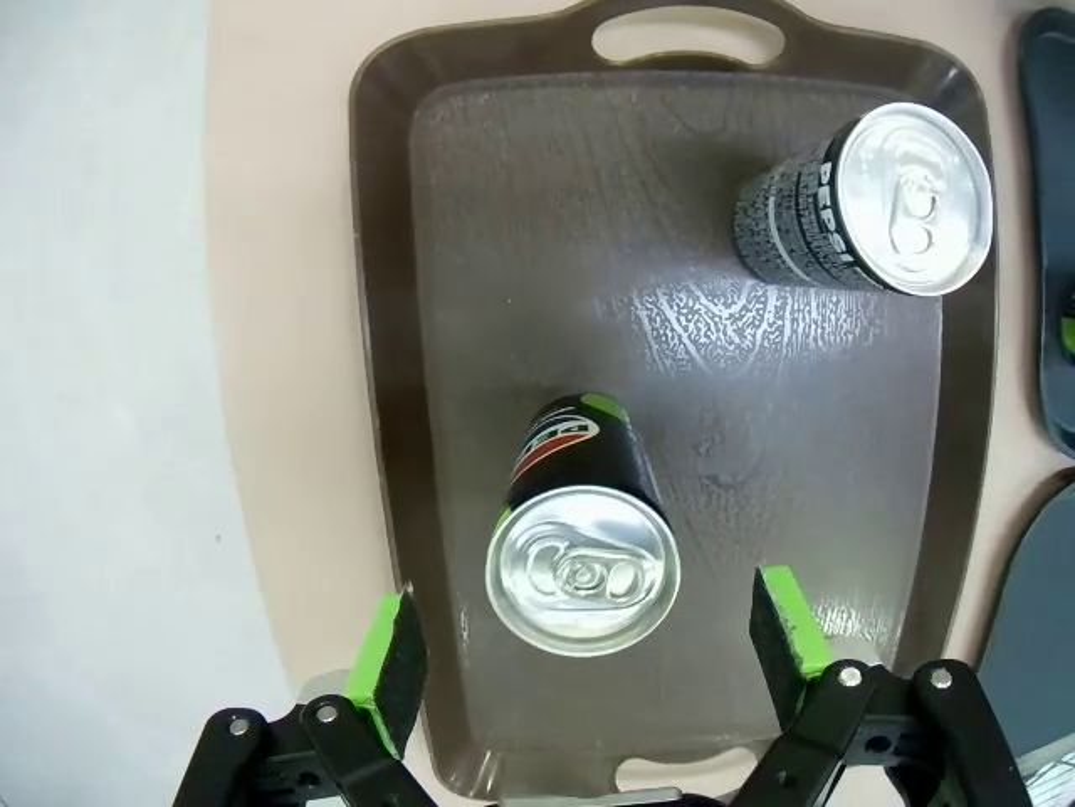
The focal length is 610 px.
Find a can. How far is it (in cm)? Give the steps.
Location: (583, 555)
Edge pixels: (488, 558), (658, 501)
Span in the image = √((658 - 488)² + (558 - 501)²) = 179 px
Real span ≈ 4.7 cm
Depth = focal length · real span / span in the image = 610 · 4.7 / 179 = 16.0 cm
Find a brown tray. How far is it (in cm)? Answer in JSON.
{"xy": [546, 189], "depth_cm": 24.0}
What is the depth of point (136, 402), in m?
0.28
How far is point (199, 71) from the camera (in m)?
0.23
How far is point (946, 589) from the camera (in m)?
0.27
